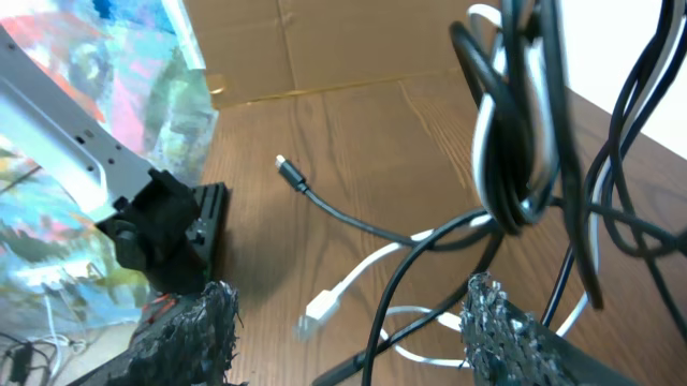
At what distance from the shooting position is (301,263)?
474 mm

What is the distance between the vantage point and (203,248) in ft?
1.56

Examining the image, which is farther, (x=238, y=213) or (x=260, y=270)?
(x=238, y=213)

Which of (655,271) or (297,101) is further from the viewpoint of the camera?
(297,101)

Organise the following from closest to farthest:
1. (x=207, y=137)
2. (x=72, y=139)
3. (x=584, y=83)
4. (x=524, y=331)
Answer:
(x=524, y=331), (x=72, y=139), (x=584, y=83), (x=207, y=137)

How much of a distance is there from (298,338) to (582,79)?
2.541 ft

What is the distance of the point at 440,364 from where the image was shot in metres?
0.35

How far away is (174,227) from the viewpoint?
369 millimetres

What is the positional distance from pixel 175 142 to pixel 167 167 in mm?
95

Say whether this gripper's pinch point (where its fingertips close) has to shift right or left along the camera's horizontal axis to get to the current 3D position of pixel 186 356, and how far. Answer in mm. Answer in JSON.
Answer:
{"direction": "left", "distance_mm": 30}

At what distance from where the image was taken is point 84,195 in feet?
1.02

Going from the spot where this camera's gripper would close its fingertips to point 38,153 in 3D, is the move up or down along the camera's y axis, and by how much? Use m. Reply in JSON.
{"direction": "up", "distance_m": 0.066}

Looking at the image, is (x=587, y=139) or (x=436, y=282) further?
(x=587, y=139)

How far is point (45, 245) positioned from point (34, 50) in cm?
64.1

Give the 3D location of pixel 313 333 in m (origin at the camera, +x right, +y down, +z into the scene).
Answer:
(-0.029, 0.161, 0.392)

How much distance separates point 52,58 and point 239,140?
1.572 ft

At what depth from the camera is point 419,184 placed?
0.57m

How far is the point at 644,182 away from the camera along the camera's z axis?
0.52 metres

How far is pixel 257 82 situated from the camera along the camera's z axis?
34.50 inches

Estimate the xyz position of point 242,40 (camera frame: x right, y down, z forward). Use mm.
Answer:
(-229, -353, 811)

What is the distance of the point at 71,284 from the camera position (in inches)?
48.10

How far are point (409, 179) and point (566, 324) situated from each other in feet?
0.98

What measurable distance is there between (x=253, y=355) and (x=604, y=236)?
46.3 cm

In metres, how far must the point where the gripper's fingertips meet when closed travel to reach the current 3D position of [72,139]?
0.32

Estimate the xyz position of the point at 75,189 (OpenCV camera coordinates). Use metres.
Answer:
(-0.236, -0.002, 0.308)

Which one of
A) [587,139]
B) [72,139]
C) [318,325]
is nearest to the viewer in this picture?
[72,139]

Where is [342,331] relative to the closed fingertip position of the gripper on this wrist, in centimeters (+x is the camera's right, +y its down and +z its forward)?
(0.3, 12.3, 29.5)
